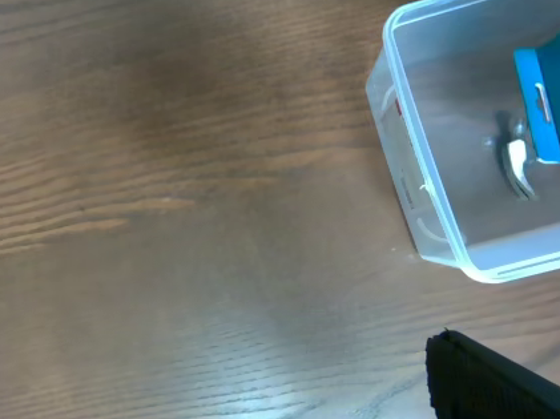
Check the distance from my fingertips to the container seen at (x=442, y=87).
The container seen at (x=442, y=87) is 365 mm away.
